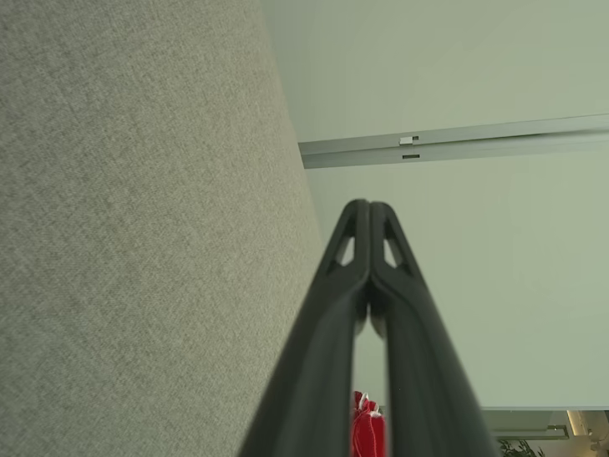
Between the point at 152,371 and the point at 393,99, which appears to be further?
the point at 393,99

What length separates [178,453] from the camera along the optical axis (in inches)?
8.48

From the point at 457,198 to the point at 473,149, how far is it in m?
0.103

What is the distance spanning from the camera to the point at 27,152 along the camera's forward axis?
13.8 centimetres

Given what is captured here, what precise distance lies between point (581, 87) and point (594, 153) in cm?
12.7

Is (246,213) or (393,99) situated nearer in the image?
(246,213)

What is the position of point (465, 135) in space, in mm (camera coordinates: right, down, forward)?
(272, -156, 648)

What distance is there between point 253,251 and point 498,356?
93.6 cm

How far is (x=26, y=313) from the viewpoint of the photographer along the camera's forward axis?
0.464 feet

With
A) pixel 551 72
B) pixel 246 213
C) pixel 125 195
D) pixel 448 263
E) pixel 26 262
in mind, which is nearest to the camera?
pixel 26 262

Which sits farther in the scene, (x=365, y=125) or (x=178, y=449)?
(x=365, y=125)

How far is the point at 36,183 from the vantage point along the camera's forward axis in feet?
0.465

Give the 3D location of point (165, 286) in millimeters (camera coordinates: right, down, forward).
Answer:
(-64, 27, 203)

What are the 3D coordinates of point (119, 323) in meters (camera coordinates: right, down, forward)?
(-0.075, 0.038, 0.177)

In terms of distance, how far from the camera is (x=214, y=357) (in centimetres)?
24.2

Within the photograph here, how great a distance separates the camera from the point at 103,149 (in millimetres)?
166

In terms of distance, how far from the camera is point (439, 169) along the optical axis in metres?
0.691

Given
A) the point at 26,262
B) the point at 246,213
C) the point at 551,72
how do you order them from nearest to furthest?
the point at 26,262 < the point at 246,213 < the point at 551,72

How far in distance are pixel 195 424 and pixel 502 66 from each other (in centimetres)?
59.5

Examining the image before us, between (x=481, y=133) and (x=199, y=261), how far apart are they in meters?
0.570

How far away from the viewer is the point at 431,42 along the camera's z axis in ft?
1.829

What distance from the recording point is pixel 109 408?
0.571 ft

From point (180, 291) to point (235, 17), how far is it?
19.2cm
